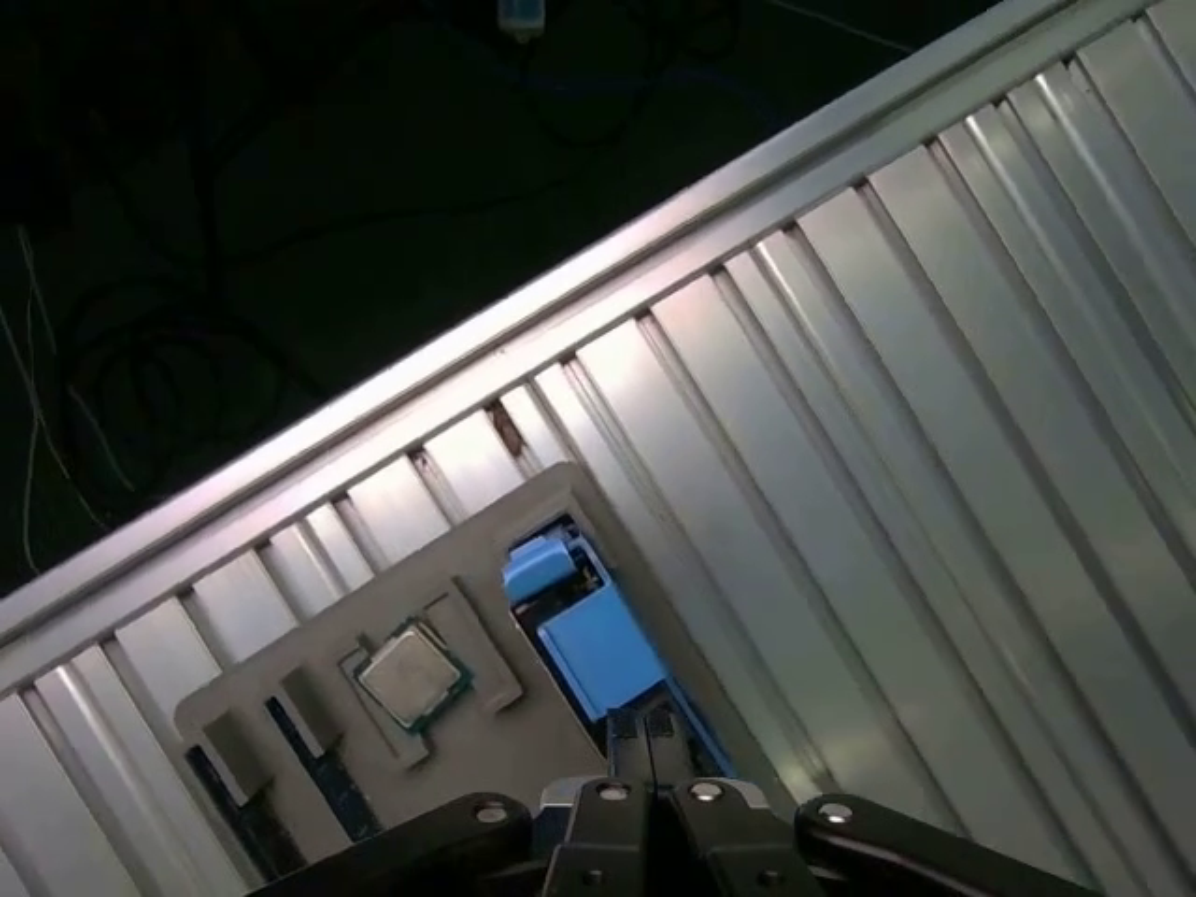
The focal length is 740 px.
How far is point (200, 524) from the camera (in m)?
0.328
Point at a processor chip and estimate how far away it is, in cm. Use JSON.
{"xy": [413, 677], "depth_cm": 30.9}
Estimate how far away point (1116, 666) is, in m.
0.341
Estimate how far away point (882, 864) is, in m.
0.099
